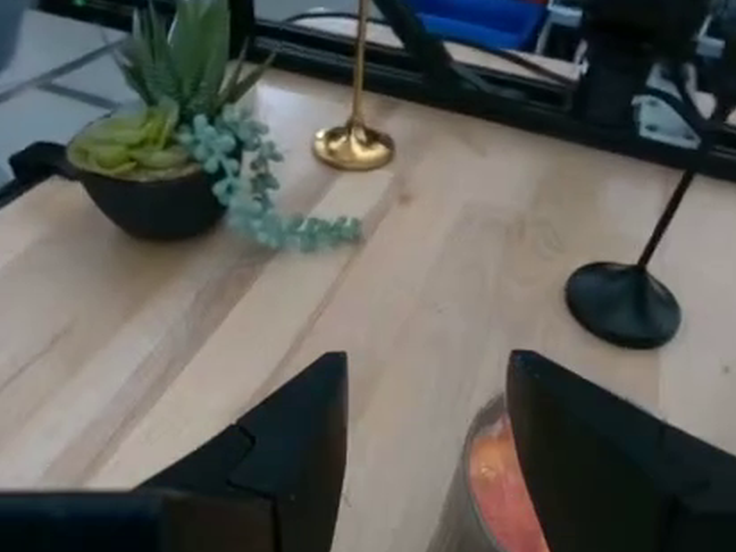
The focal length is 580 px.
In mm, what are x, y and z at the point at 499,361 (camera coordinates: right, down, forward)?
(73, 47, 320)

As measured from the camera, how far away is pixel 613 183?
1.543 feet

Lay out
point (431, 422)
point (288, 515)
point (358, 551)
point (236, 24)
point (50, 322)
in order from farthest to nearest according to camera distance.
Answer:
point (236, 24)
point (50, 322)
point (431, 422)
point (358, 551)
point (288, 515)

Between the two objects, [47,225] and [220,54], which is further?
[47,225]

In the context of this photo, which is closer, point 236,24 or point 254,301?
point 254,301

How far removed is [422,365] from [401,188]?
17.1 cm

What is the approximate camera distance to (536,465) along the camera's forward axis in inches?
3.59

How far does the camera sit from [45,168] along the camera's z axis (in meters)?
0.424

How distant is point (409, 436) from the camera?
0.917ft

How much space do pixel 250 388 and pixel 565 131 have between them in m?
0.375

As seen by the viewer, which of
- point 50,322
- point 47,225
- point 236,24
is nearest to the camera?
point 50,322

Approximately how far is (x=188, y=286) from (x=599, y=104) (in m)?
0.375

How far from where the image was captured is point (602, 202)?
1.471 feet

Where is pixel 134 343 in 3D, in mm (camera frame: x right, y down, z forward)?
(-125, 36, 310)

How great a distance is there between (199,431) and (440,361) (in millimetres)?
130

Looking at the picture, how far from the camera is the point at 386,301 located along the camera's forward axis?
349 mm

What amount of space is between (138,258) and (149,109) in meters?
0.090

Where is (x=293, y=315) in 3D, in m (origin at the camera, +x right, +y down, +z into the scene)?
(-0.043, 0.023, 0.334)

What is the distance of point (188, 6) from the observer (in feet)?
1.109

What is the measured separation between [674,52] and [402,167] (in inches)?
9.27

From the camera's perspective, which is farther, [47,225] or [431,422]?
[47,225]

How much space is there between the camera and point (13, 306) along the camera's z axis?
0.323m

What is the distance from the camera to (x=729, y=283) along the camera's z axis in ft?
1.266
